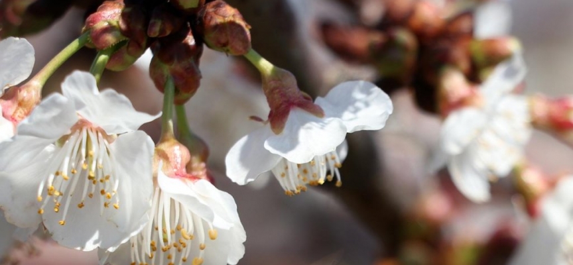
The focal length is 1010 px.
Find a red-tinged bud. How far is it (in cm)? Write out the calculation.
Pixel: (177, 63)
Edges: (176, 33), (180, 104)
Size in pixels = sqrt((180 - 176)**2 + (104 - 33)**2) = 71 px
True size ~ 1.1 cm
Depth = focal length * true size / size in pixels = 1010 * 1.1 / 71 = 15.6 cm
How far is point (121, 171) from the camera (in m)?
0.15
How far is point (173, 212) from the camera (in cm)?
15.5
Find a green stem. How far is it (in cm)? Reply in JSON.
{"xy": [168, 110], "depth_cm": 15.0}
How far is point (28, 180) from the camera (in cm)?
14.7
